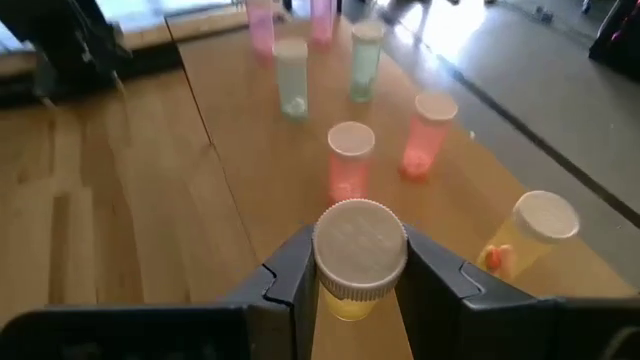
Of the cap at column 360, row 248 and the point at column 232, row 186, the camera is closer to the cap at column 360, row 248.
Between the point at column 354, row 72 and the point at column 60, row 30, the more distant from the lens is the point at column 60, row 30.
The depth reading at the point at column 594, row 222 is 135.9cm.
